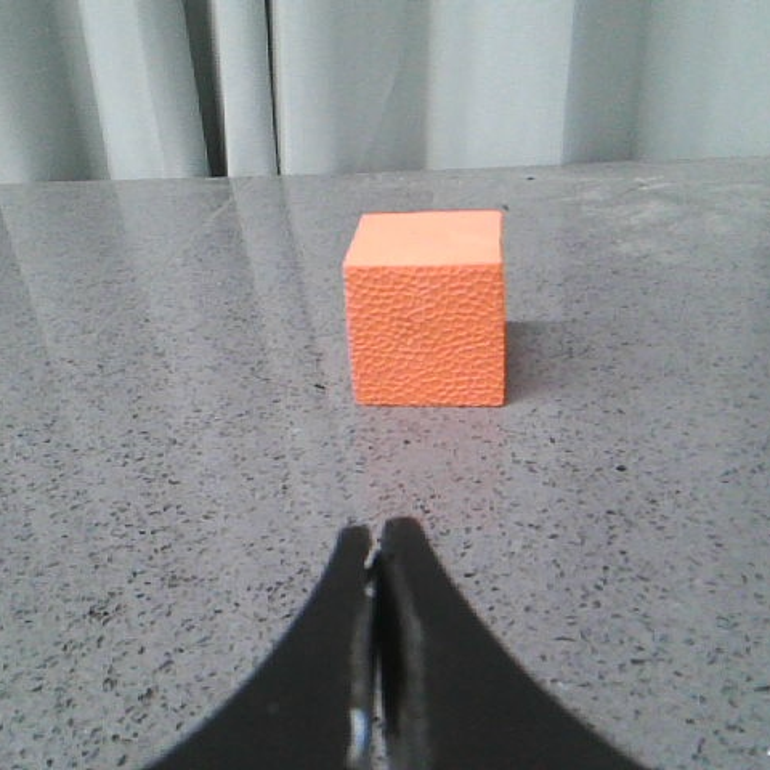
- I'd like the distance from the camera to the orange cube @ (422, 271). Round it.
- Somewhere near 0.28 m.
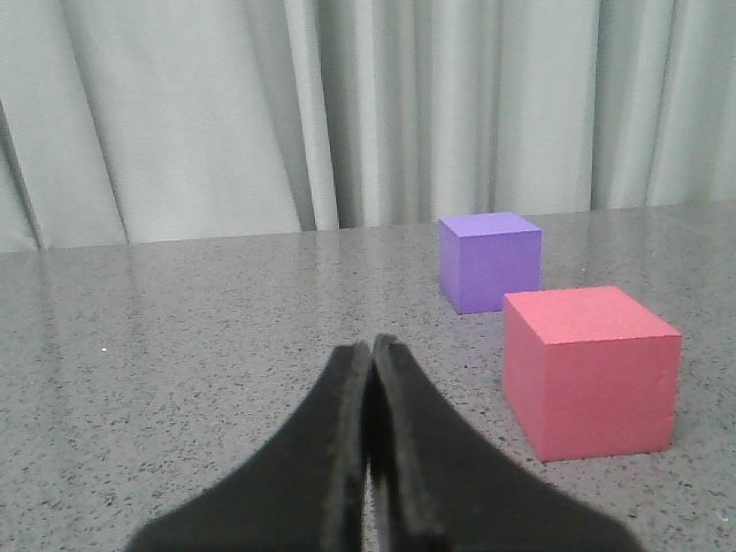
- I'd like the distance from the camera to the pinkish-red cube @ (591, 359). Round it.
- Somewhere near 0.24 m.
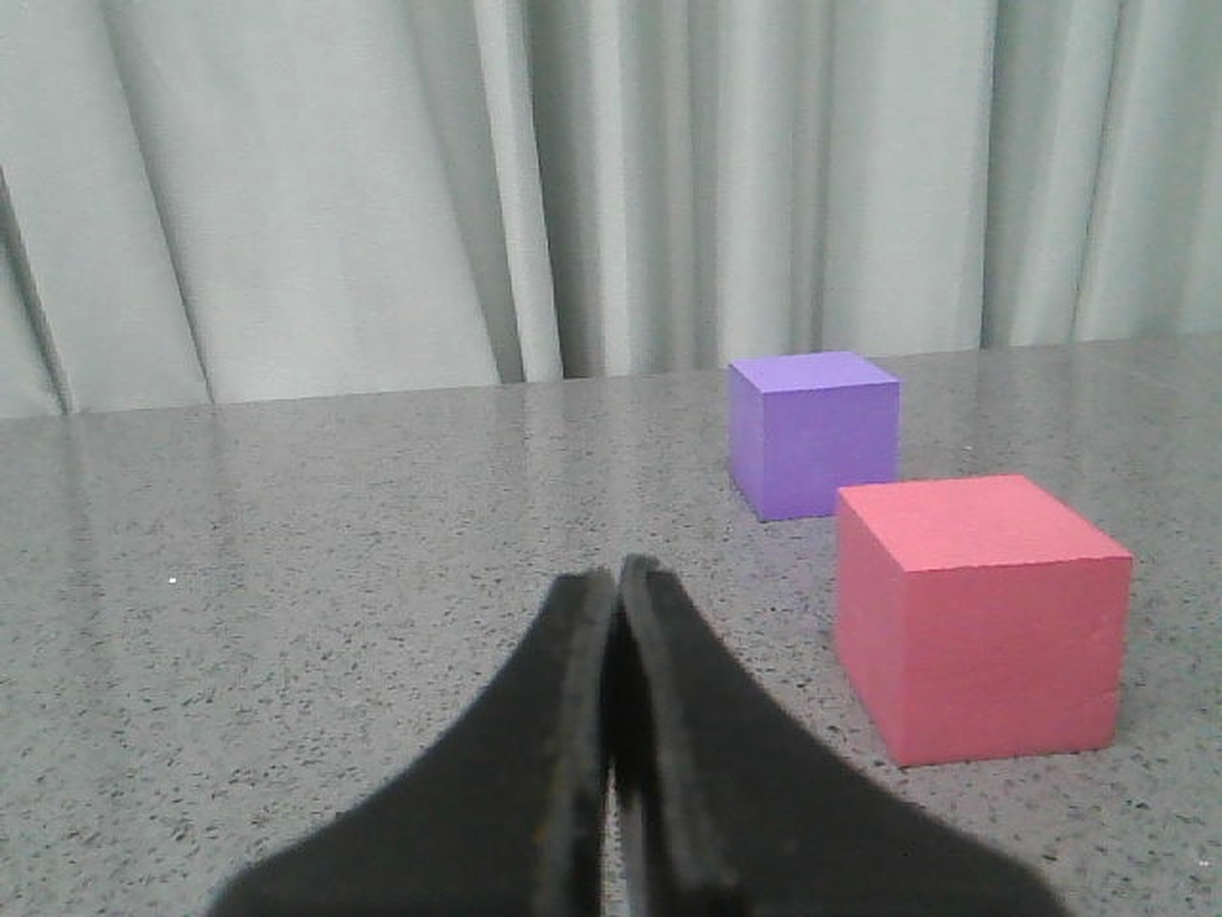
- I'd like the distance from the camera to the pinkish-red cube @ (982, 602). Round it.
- Somewhere near 0.24 m.
